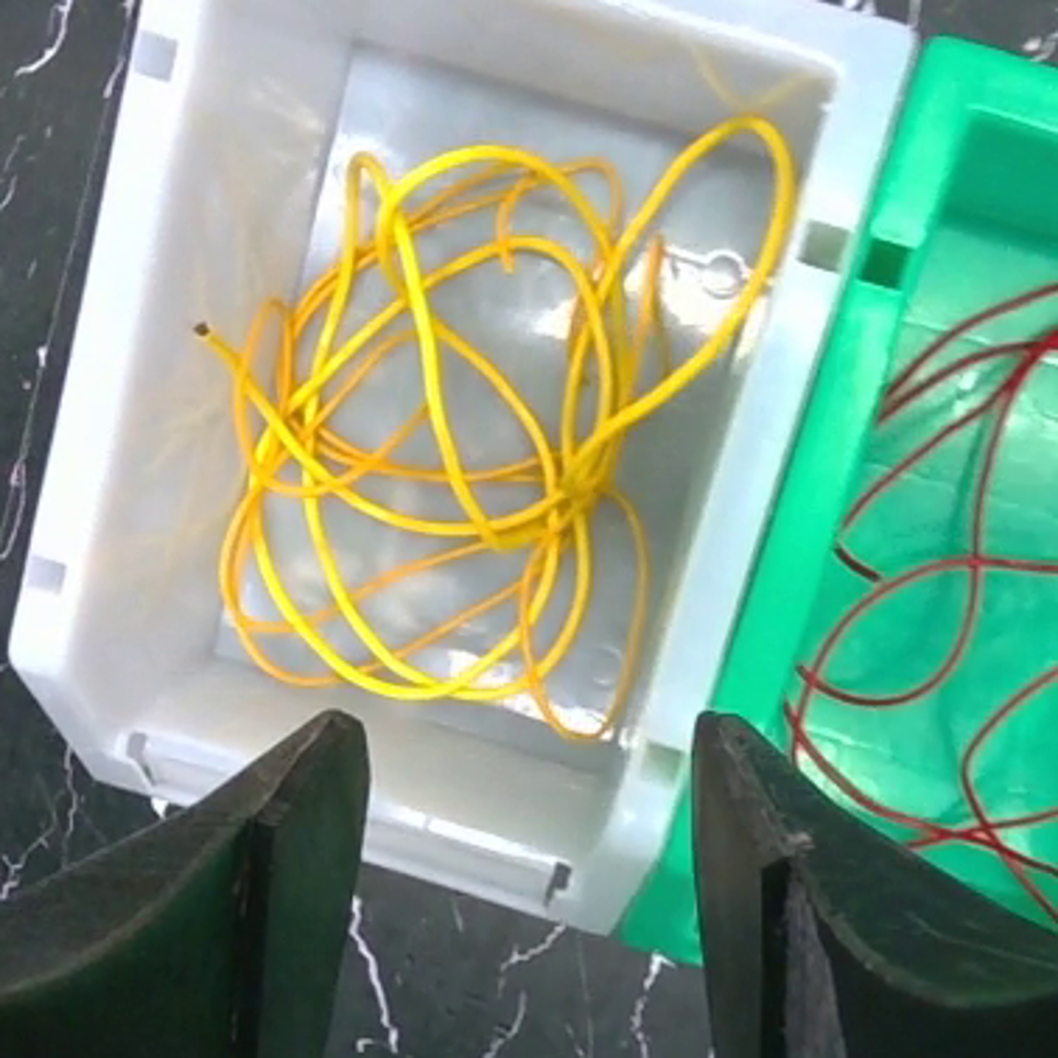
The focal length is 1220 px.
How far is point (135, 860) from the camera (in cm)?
9.4
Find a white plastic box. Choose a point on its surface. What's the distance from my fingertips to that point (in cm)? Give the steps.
Where the fingertips would meet: at (520, 738), depth ≈ 14.9 cm
White plastic box: at (628, 43), depth ≈ 20.1 cm
Forward = object depth − fingertip depth = 20.1 − 14.9 = 5.2 cm
Right of the fingertips ≈ 1.5 cm
Down from the fingertips ≈ -10.9 cm
Straight-line distance = √(forward² + right² + down²) = √(5.2² + 1.5² + (-10.9)²) = 12.2 cm
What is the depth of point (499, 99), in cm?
26.3
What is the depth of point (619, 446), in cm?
27.3
